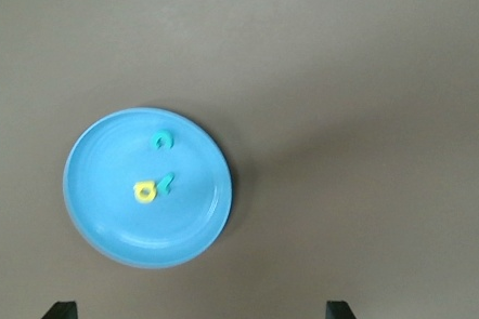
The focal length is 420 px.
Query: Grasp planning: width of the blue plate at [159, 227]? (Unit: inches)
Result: 7.8
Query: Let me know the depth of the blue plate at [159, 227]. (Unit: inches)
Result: 20.5
